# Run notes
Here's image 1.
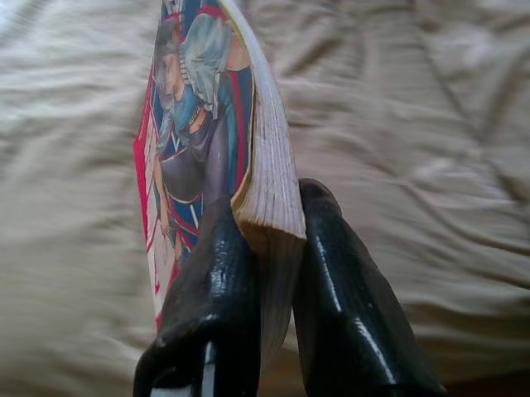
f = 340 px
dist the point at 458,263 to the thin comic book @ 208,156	0.282 m
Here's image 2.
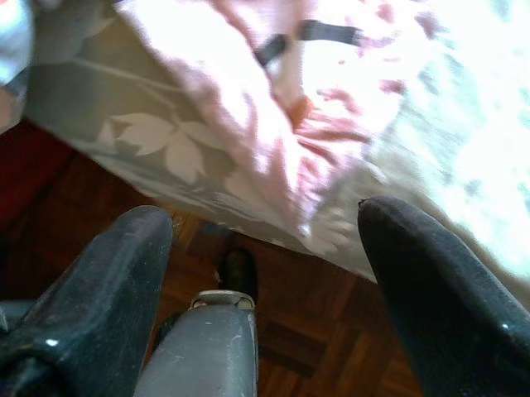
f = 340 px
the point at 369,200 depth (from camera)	0.097 m
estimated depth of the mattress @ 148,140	0.258 m
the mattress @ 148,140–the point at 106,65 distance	0.059 m
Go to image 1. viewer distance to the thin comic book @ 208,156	0.125 m
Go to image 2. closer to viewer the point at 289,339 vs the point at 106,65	The point at 106,65
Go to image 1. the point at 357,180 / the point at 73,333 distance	0.298 m
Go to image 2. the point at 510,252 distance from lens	0.231 m
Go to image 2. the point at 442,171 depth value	0.224 m
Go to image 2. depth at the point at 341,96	0.206 m
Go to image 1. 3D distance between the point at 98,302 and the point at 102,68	0.286 m
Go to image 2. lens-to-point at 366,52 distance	0.205 m
